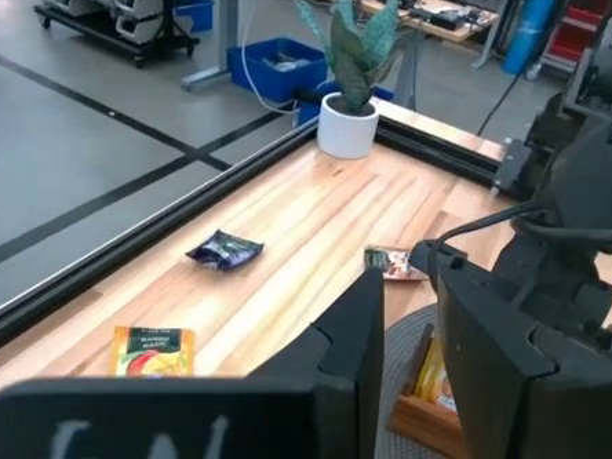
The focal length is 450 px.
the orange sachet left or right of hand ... Left
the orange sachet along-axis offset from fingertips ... 225 mm
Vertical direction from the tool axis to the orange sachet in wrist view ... Down
